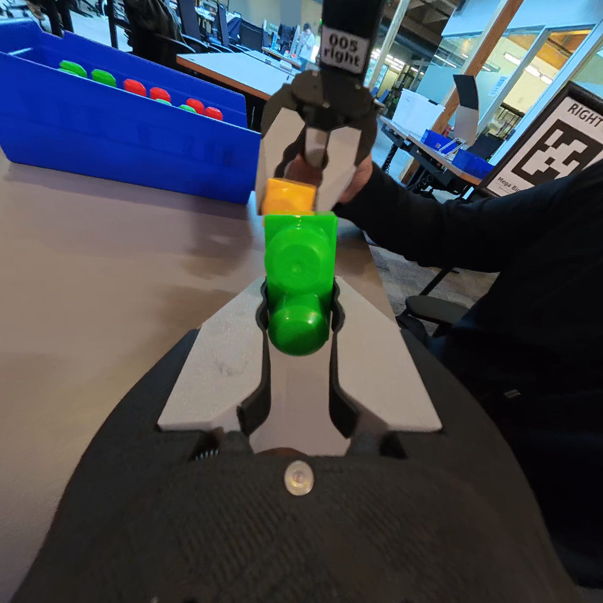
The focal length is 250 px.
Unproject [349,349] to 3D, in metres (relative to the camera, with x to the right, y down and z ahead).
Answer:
(0.016, 0.016, 0.085)

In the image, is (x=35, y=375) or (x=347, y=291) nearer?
(x=347, y=291)

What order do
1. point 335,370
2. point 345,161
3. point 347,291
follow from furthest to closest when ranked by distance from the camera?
point 345,161 > point 347,291 > point 335,370

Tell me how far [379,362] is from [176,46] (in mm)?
2384

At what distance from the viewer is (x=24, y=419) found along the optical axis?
0.458 ft

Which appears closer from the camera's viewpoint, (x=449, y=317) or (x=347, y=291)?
(x=347, y=291)

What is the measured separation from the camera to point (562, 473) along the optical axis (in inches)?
11.24

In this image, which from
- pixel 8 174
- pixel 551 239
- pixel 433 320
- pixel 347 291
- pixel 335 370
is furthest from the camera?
pixel 433 320

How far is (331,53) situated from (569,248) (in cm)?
35.4

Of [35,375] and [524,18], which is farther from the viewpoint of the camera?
[524,18]

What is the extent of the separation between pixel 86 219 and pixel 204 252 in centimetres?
11.7

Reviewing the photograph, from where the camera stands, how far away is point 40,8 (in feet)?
10.528

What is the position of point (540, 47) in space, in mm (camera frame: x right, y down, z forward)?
(3471, -3695, 3677)

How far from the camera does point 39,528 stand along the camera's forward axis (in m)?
0.116

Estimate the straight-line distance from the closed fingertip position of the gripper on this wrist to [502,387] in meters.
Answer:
0.354

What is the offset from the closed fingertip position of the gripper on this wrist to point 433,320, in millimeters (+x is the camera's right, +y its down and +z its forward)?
(330, 62, 479)

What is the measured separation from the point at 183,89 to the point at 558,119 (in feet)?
3.202

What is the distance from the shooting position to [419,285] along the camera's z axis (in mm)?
2023

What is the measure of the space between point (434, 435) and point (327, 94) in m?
0.267

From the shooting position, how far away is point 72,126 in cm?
26.7

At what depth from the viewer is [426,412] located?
66 mm

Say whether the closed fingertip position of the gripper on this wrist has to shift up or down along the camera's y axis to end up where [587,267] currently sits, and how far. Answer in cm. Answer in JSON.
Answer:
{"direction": "up", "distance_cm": 2.5}

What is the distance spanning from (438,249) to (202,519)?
1.621 ft

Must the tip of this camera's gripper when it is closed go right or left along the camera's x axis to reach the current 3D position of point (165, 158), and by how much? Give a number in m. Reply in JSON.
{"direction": "left", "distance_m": 0.167}

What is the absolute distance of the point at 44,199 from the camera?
25.8 centimetres

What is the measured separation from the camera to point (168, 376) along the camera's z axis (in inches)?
2.97

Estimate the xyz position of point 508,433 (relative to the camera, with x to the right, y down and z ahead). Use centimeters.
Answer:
(26.6, 16.9, 32.5)
